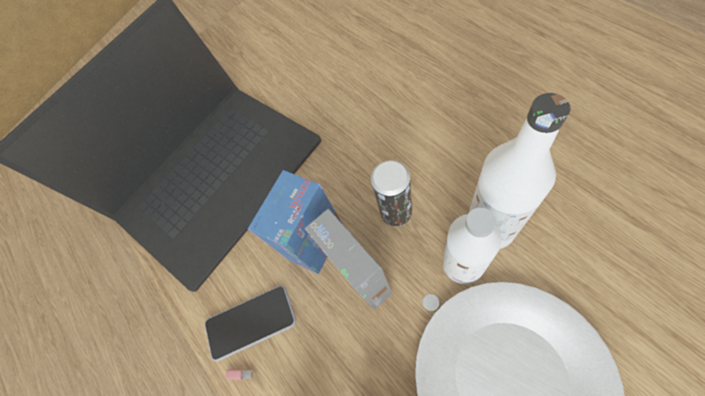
sensor-to-coin near (x=430, y=302) distance ... 54.7cm
distance from camera to the box near (x=291, y=219) ... 46.3cm
depth reading for the laptop near (x=161, y=144) ... 70.1cm
